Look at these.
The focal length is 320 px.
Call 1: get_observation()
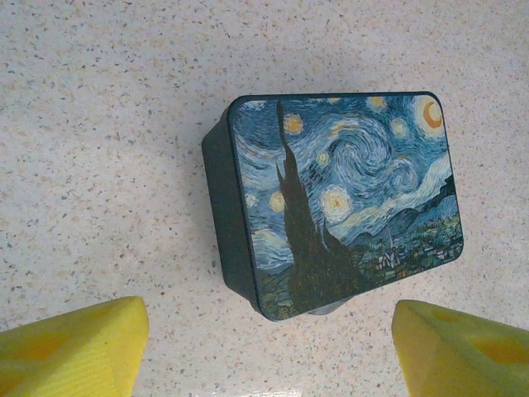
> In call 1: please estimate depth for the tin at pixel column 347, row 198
approx. 0.200 m
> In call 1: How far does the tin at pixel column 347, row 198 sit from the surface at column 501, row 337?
approx. 0.134 m
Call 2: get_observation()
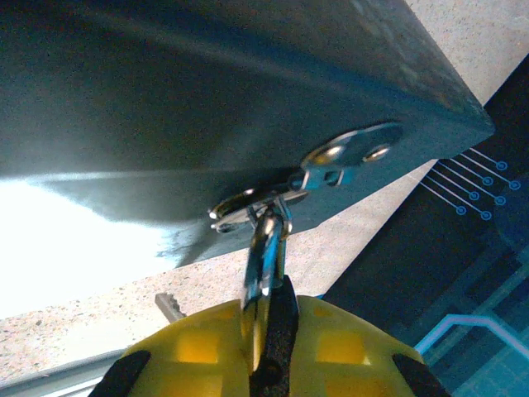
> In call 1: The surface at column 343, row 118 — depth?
approx. 0.201 m
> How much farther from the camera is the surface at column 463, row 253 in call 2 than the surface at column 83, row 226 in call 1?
0.425 m
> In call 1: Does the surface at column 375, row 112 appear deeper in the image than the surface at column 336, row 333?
no
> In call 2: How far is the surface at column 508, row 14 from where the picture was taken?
approx. 0.419 m
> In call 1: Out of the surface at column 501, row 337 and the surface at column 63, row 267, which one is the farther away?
the surface at column 63, row 267
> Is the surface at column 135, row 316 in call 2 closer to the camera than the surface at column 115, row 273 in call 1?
no
